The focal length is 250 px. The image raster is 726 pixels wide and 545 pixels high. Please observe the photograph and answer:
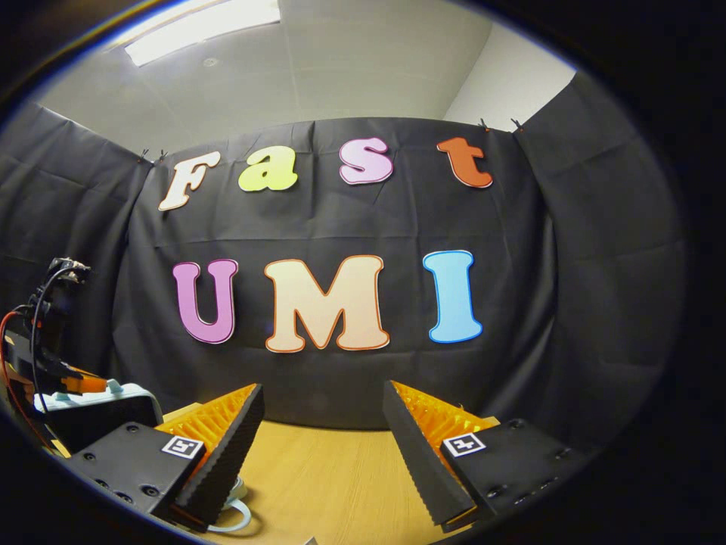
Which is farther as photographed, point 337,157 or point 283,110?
point 283,110

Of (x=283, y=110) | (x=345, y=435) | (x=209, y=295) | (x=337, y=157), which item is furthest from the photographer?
(x=283, y=110)

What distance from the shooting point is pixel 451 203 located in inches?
31.51

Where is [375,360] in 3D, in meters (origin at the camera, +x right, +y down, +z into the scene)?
(0.045, 0.302, 0.698)

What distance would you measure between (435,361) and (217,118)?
3012 mm

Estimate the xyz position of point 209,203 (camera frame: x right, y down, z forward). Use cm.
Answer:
(-59.5, -32.2, 79.2)

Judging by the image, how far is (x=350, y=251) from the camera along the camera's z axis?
2.515ft

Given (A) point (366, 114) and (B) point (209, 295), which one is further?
(A) point (366, 114)

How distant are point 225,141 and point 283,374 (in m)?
1.195

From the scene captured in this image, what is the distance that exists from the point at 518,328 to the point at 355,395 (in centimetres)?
60.2

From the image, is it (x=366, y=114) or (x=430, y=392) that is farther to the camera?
(x=366, y=114)

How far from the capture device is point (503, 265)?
73.2 centimetres

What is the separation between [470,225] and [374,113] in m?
2.110

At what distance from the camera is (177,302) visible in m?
0.706

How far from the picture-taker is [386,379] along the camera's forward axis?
68.4cm

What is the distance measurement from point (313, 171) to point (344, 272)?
46.0cm

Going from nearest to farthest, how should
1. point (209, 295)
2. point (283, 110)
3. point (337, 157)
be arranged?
1. point (209, 295)
2. point (337, 157)
3. point (283, 110)

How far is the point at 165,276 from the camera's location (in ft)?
2.342

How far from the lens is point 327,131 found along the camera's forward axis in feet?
2.915

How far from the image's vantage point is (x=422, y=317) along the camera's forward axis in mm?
725

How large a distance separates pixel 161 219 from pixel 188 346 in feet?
2.110

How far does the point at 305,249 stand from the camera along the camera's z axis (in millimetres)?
761

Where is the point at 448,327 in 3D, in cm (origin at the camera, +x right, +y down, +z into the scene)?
(27.1, 18.8, 70.8)
